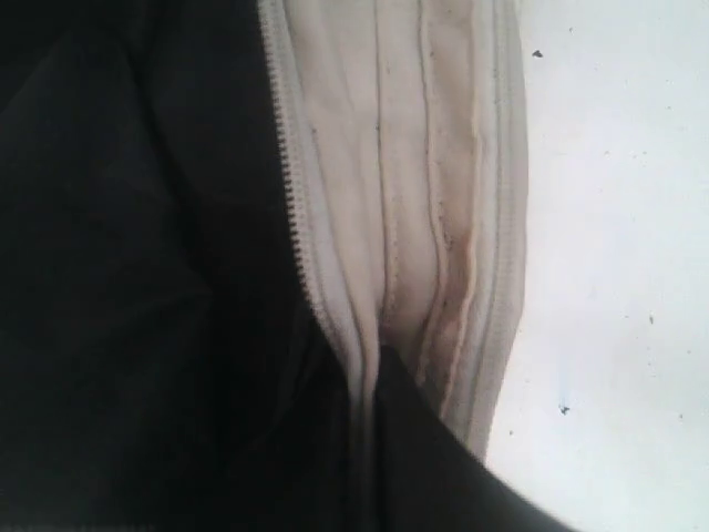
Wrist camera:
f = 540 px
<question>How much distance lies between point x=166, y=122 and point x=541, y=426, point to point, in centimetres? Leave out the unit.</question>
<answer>19.8</answer>
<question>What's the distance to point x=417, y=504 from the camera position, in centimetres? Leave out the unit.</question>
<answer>6.4</answer>
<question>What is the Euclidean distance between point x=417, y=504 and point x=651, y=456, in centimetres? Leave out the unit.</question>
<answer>20.6</answer>
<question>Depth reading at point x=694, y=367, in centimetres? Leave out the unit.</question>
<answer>22.8</answer>
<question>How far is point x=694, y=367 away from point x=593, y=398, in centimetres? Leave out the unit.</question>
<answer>4.3</answer>
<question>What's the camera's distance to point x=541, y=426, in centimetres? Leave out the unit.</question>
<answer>23.1</answer>
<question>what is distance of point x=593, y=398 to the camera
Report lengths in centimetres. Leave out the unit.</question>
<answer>23.0</answer>
